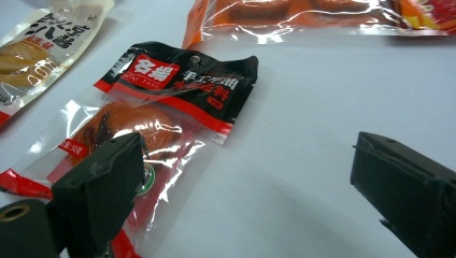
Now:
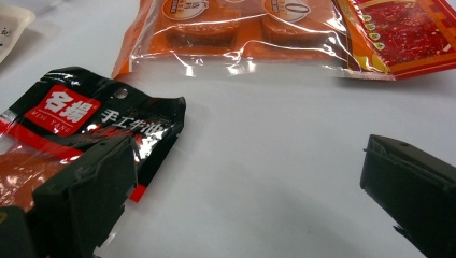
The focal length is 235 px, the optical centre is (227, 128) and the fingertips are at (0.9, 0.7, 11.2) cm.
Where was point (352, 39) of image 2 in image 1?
[401, 3]
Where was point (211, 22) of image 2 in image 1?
out of view
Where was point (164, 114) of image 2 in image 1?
[236, 71]
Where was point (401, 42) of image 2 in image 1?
[449, 2]
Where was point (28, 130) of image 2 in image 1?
[127, 87]
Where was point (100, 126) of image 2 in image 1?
[183, 82]
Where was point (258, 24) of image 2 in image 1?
out of view
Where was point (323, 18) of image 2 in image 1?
out of view
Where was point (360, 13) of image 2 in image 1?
out of view
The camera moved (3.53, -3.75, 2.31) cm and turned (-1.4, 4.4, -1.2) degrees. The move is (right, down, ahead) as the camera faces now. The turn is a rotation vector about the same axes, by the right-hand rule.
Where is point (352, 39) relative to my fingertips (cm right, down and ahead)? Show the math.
Match in image 1: (401, 3)
Lens distortion: small
With the camera's turn undone = (401, 3) rotated by (1.4, -4.4, 1.2) degrees = (379, 6)
Parallax in y = 6 − 39 = -33 px
Pixels from centre = 6 − 128 = -122 px
Depth = (focal length × move down − pixels from centre × move ahead) ÷ parallax = (235 × (-3.75) − (-122) × 2.31) ÷ (-33) = (-881.25 − (-281.82)) ÷ (-33) = -599.43 ÷ (-33) = 18.2 cm
Right of the camera ≈ 9.8 cm
Down from the camera ≈ -7.0 cm
Offset = (right, down, depth) − fingertips = (9.8, -7.0, 18.2) − (0.9, 0.7, 11.2) = (8.9, -7.7, 7.0) cm
Between the fingers? no
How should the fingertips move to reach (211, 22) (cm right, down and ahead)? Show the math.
Match in image 1: out of view, so can't triangulate
Depth by eye ≈ 18.1 cm
Right of the camera ≈ -1.3 cm
Down from the camera ≈ -8.3 cm
Offset = (right, down, depth) − fingertips = (-1.3, -8.3, 18.1) − (0.9, 0.7, 11.2) = (-2.2, -9.0, 6.9) cm
Between the fingers? no
